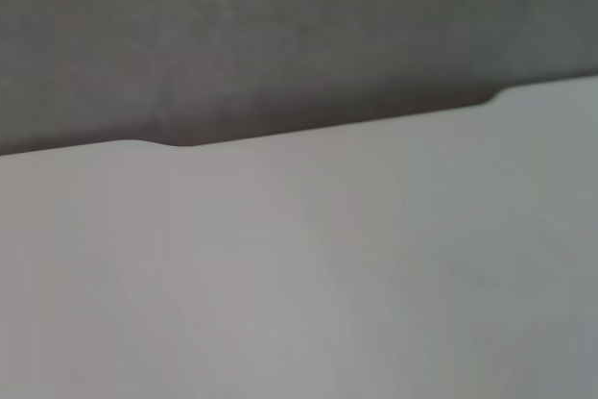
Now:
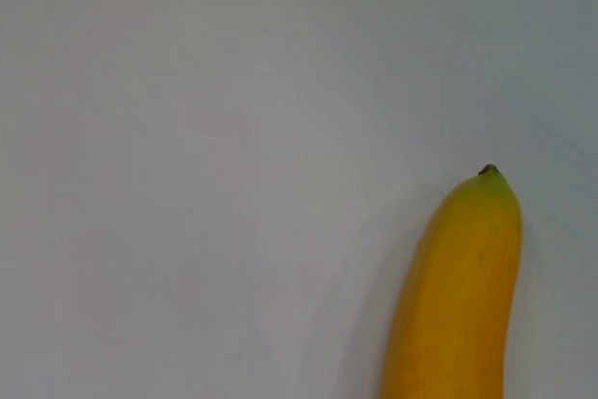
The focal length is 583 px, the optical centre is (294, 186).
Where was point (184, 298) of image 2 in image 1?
out of view
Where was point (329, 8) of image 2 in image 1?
[314, 236]
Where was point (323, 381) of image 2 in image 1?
out of view
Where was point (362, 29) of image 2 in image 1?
[339, 256]
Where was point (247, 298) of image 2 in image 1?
out of view
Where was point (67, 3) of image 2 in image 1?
[106, 220]
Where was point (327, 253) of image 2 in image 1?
out of view
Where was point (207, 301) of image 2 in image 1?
out of view
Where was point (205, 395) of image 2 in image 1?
out of view
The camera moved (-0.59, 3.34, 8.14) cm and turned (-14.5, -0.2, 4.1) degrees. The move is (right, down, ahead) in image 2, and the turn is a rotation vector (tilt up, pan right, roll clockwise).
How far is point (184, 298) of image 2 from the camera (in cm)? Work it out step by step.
Match in image 1: out of view, so can't triangulate
Depth by eye ≈ 25.1 cm
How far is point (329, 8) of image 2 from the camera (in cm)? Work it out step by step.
Match in image 1: (314, 236)
Lens distortion: small
Without the rotation = (314, 236) rotated by (14.5, 0.2, -4.1) degrees = (314, 86)
Parallax in y = 86 - 8 = 78 px
Pixels from centre = 86 - 186 = -100 px
Depth = (focal length × move down - pixels from centre × move ahead) / parallax = (583 × 3.34 - (-100) × 8.14) / 78 = (1947.22 - (-814)) / 78 = 2761.22 / 78 = 35.4 cm
